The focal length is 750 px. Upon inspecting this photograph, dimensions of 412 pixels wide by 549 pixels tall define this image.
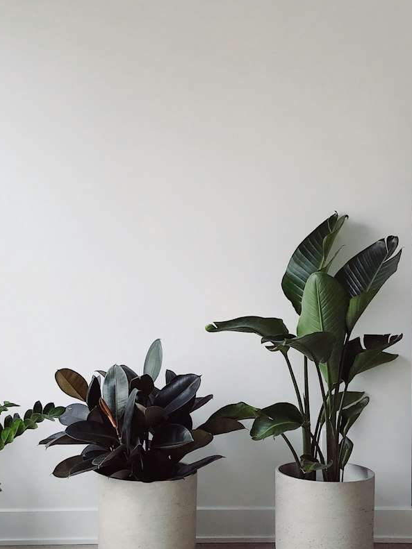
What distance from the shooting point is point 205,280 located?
2794mm

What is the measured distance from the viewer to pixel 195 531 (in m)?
2.53

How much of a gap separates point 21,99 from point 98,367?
1.03 metres

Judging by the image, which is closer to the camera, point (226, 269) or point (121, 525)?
point (121, 525)

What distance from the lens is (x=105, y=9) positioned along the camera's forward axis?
109 inches

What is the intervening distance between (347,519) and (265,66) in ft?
5.36

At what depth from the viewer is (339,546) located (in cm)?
242

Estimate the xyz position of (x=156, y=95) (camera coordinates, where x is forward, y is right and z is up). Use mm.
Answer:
(2785, -183, 660)

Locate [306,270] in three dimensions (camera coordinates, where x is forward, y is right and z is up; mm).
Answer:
(2591, 346, 13)

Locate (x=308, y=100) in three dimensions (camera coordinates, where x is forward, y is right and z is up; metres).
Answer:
(2.83, 0.38, 0.65)

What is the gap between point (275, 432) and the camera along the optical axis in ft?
7.98

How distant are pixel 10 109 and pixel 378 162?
4.52ft

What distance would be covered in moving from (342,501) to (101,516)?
0.80 meters

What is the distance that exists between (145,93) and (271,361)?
1102 millimetres

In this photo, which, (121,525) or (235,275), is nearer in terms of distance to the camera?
(121,525)

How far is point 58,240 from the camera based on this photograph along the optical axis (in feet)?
9.03

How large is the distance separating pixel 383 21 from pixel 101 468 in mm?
1908

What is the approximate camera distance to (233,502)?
9.18ft

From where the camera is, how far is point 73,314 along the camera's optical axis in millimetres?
2754

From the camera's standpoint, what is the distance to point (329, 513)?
2.43 m
